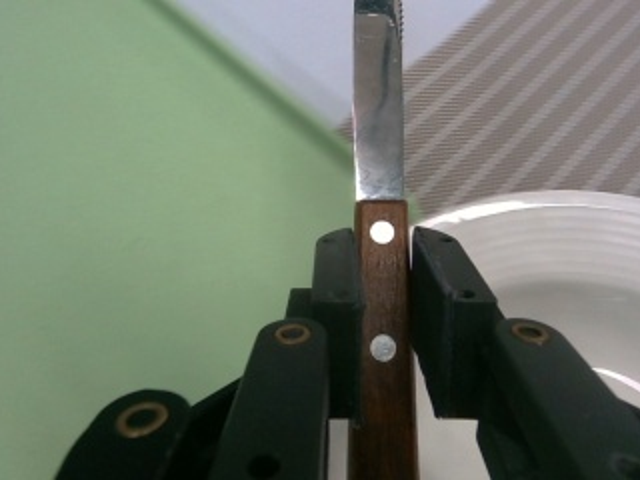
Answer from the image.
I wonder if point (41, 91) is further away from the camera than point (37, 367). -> yes
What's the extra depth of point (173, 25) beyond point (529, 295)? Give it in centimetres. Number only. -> 9.9
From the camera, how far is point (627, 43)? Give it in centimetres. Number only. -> 20.8
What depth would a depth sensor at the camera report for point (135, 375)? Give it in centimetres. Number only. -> 17.6
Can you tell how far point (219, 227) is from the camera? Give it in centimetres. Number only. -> 19.6
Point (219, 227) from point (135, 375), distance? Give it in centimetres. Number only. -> 6.9
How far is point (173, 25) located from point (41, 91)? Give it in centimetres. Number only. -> 7.9
